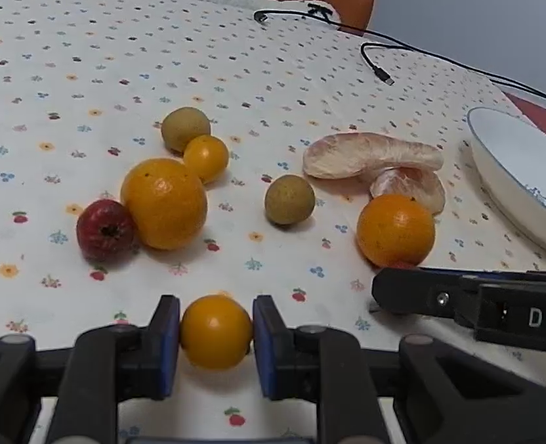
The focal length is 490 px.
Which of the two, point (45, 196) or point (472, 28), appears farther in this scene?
point (472, 28)

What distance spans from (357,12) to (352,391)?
0.893 meters

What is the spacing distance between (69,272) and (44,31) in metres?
0.257

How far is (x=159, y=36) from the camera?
40.6 centimetres

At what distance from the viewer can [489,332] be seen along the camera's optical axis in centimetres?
15.2

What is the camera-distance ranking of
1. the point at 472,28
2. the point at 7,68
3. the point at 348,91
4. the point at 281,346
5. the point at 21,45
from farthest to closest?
the point at 472,28 → the point at 348,91 → the point at 21,45 → the point at 7,68 → the point at 281,346

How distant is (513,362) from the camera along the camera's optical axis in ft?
0.777

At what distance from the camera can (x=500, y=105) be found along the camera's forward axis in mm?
634

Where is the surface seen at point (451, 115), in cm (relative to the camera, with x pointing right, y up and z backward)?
(19.8, 11.3, -50.3)

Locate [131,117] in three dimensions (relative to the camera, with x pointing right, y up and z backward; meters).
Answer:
(-0.087, 0.065, -0.290)

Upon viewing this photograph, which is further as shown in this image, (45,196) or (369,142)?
(369,142)

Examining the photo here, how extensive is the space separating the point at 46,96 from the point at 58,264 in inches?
5.55

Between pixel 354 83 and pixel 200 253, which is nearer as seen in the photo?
pixel 200 253

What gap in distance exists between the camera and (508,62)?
3.956 feet

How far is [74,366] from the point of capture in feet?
0.274

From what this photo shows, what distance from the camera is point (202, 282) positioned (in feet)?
0.688

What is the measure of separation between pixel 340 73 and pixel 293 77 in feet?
0.245

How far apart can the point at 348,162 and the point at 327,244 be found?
59 mm

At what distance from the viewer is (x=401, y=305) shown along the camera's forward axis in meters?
0.198

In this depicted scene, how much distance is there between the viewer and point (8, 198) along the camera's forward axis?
0.202 m

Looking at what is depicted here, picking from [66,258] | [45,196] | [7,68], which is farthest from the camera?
[7,68]

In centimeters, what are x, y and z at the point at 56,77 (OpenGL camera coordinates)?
(-14.5, 9.7, -29.8)

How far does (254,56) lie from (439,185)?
213 millimetres
